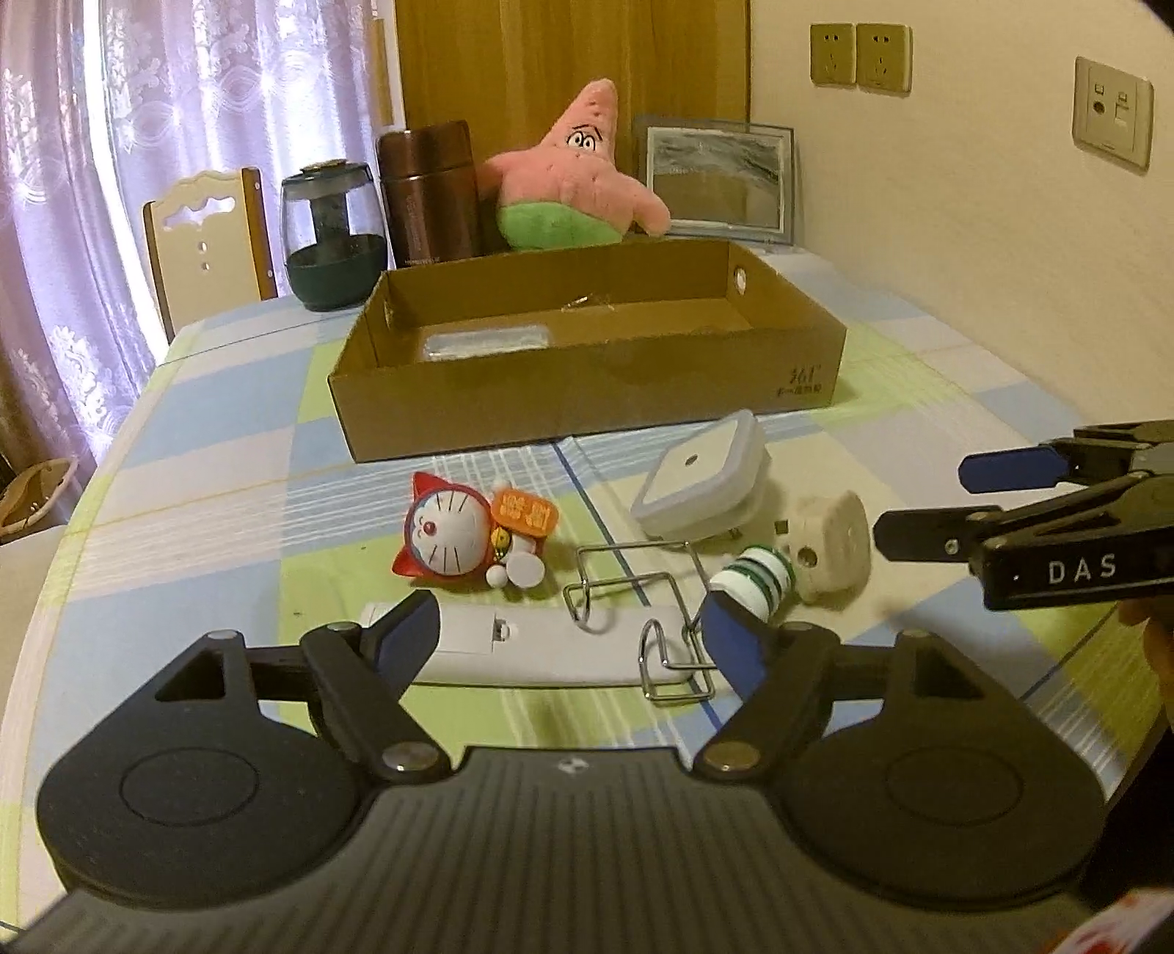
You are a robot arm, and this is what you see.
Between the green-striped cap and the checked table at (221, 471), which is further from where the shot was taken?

I think the checked table.

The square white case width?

About 0.071 m.

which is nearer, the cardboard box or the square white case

The square white case.

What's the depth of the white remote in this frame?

Around 0.214 m.

